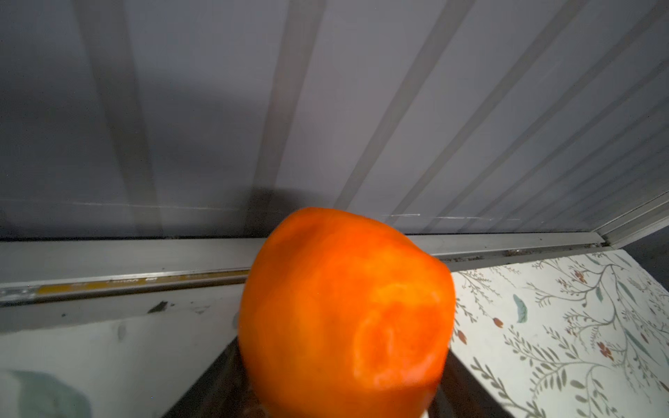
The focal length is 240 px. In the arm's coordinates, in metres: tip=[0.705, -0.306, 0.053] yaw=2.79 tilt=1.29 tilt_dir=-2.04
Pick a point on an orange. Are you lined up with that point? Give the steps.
Orange: at (347, 311)
Going straight down, the gripper lands at: (332, 344)
Gap right in the image ≈ -0.011 m (measured in the arm's xy plane; from this camera angle, the point appears right of the landing spot)
Gap up in the image ≈ -0.004 m
Image right, in the arm's axes = (cos(yaw), sin(yaw)) = (cos(2.79), sin(2.79)) = (-0.939, 0.344)
Image up, in the arm's axes = (-sin(yaw), cos(yaw)) = (-0.344, -0.939)
Move = gap right · image right + gap up · image up = -0.011 · (-0.939, 0.344) + (-0.004) · (-0.344, -0.939) = (0.012, 0.000) m
Goal = tip + move = (0.705, -0.306) + (0.012, 0.000) = (0.717, -0.306) m
Length of the move = √(0.012² + 0.000²) = 0.012 m
Lined up (within 0.02 m)? 0.012 < 0.02, so yes
